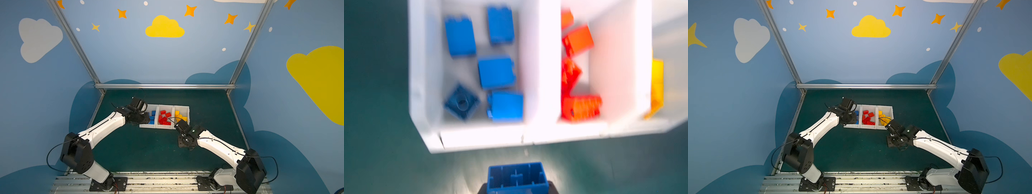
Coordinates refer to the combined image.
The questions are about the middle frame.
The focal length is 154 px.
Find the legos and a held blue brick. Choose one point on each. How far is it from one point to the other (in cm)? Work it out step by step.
Legos: at (460, 34), depth ≈ 18.7 cm
Held blue brick: at (517, 184), depth ≈ 8.6 cm
Offset in the image plane ≈ 13.4 cm
Depth offset = 18.7 - 8.6 = 10.1 cm
Straight-line distance = sqrt(offset in the image plane^2 + depth offset^2) = sqrt(13.4^2 + 10.1^2) = 16.8 cm
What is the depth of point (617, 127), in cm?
21.3
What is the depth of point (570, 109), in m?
0.204
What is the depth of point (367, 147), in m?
0.180
